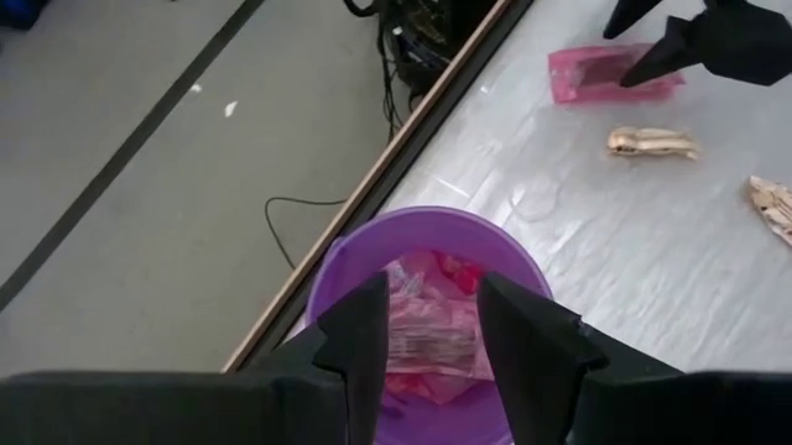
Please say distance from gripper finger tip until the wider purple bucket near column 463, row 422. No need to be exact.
19 centimeters
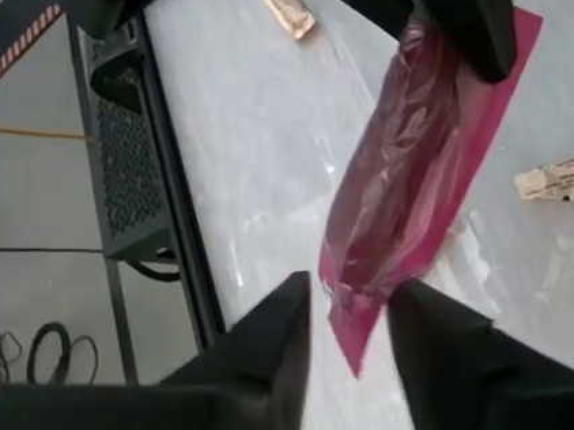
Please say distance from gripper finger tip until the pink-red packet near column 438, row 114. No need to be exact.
5 centimeters
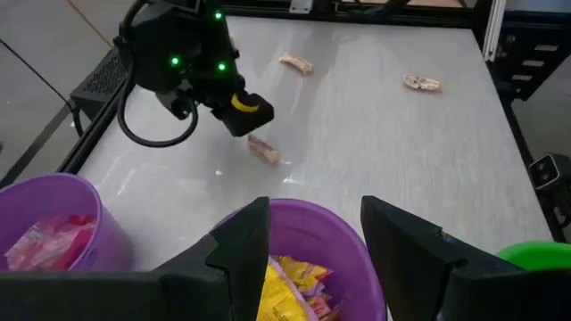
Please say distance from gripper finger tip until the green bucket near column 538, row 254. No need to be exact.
26 centimeters
